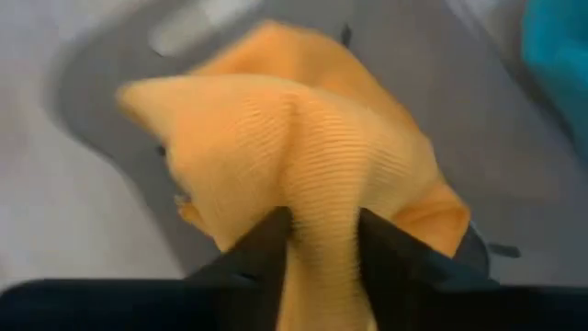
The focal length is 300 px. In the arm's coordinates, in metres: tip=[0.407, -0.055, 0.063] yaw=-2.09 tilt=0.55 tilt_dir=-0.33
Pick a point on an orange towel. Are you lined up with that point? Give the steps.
Orange towel: at (317, 175)
Going straight down, the gripper lands at: (324, 217)
Error right in the picture ≈ -0.002 m
Error up in the picture ≈ 0.013 m
Picture right, in the arm's axes = (cos(yaw), sin(yaw)) = (cos(-2.09), sin(-2.09)) = (-0.496, -0.868)
Picture up, in the arm's axes = (-sin(yaw), cos(yaw)) = (0.868, -0.496)
Move = error right * picture right + error up * picture up = -0.002 * (-0.496, -0.868) + 0.013 * (0.868, -0.496) = (0.012, -0.005) m
Goal = tip + move = (0.407, -0.055) + (0.012, -0.005) = (0.419, -0.060) m
Length of the move = sqrt(0.012^2 + (-0.005)^2) = 0.013 m
Lined up (within 0.02 m)? 0.013 < 0.02, so yes
